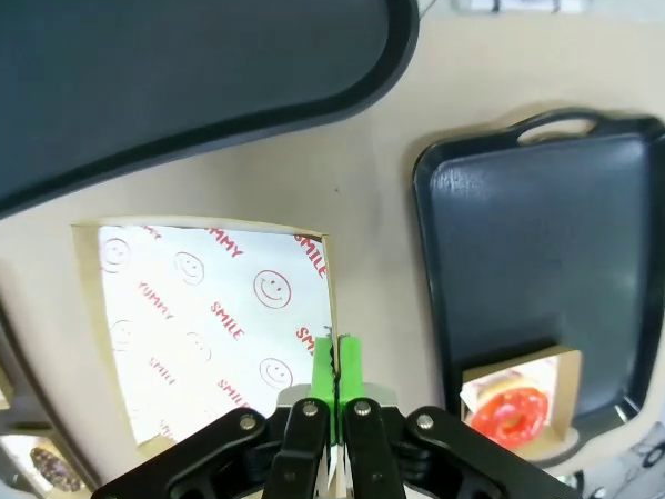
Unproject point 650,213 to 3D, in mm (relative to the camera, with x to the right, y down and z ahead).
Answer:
(343, -39, 338)

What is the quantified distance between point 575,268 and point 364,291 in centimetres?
21.8

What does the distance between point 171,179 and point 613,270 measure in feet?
1.484

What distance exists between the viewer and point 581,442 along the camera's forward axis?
16.07 inches

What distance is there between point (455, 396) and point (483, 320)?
0.090 meters

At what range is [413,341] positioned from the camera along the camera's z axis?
1.264 ft

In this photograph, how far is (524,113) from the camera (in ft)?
1.043

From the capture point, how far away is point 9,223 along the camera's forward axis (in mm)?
345

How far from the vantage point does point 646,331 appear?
0.373m

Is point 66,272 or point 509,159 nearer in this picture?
point 509,159

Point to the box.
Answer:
(212, 309)

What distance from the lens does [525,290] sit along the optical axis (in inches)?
14.25

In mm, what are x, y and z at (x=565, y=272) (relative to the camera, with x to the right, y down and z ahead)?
(234, 23, 358)

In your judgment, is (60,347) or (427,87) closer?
(427,87)

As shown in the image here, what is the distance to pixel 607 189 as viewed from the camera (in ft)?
1.091

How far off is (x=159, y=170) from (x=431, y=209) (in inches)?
9.50

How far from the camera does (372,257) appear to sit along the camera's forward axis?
0.358 metres
